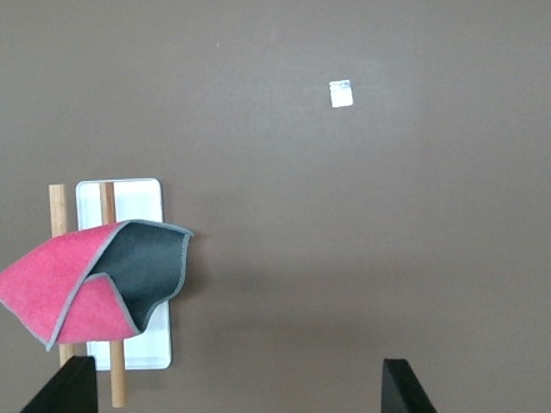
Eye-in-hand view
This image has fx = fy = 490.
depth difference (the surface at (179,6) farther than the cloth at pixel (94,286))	105 mm
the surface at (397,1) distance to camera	568 mm
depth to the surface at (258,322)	611 mm
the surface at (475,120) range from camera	577 mm
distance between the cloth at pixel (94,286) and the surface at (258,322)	217 mm
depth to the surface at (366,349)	609 mm
